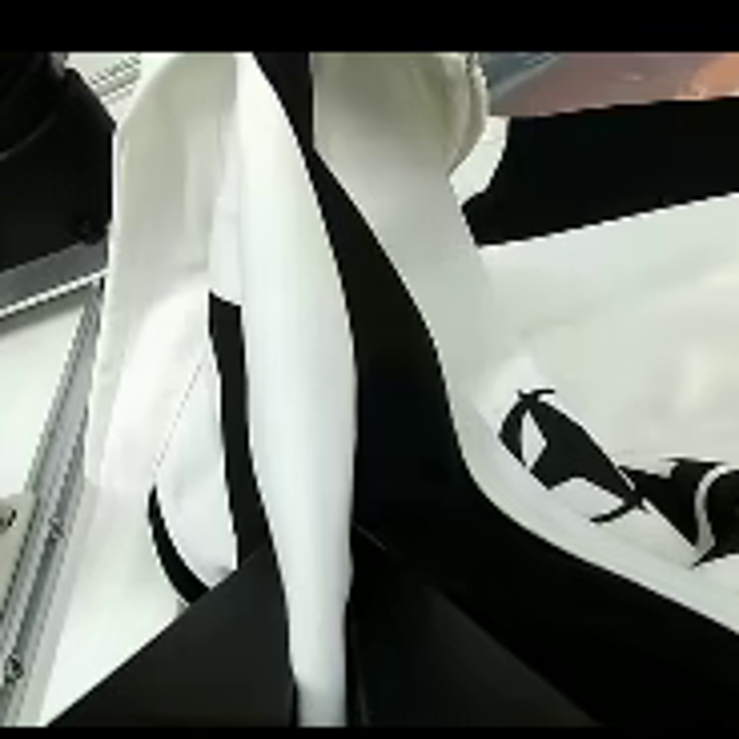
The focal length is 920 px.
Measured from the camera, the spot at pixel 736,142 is 0.410 m away.
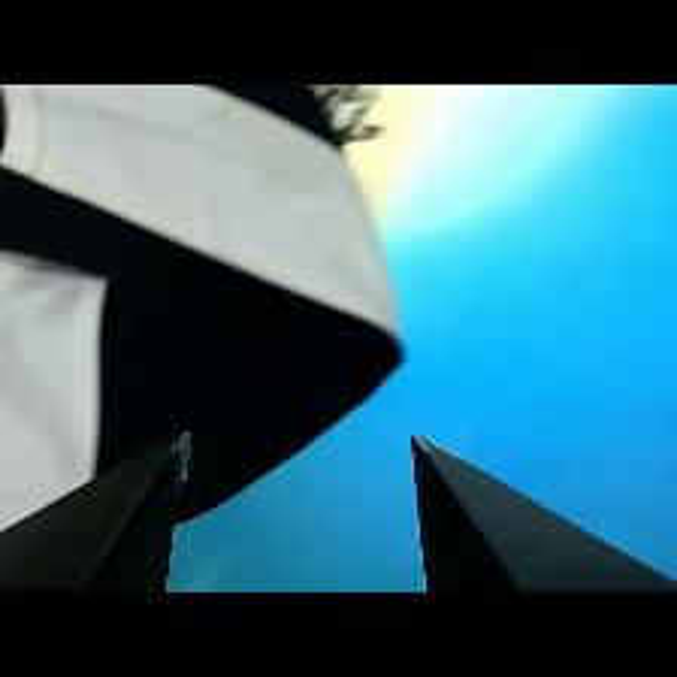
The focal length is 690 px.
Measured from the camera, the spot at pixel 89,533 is 0.076 m away.
